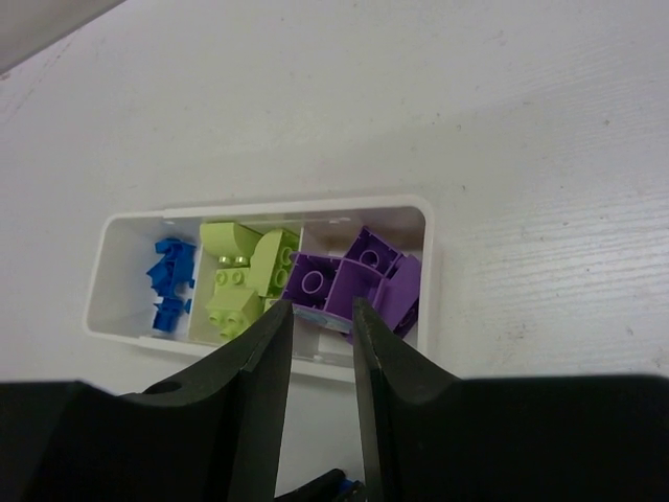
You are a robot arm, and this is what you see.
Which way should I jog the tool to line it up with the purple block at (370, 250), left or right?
right

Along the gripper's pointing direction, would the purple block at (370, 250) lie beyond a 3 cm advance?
yes

